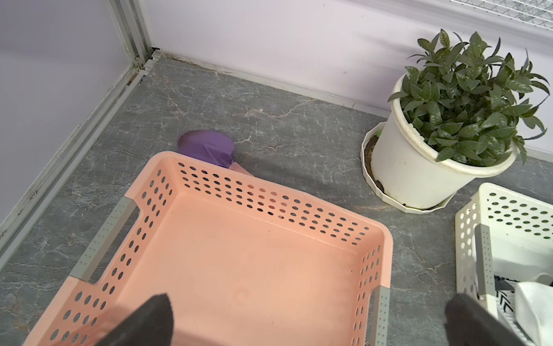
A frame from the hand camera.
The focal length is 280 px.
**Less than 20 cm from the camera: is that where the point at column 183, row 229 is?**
No

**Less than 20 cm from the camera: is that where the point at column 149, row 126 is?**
No

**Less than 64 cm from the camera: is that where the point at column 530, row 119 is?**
Yes

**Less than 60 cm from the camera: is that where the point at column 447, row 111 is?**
Yes

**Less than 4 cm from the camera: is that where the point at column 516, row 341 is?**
No

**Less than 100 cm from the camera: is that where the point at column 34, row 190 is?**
Yes

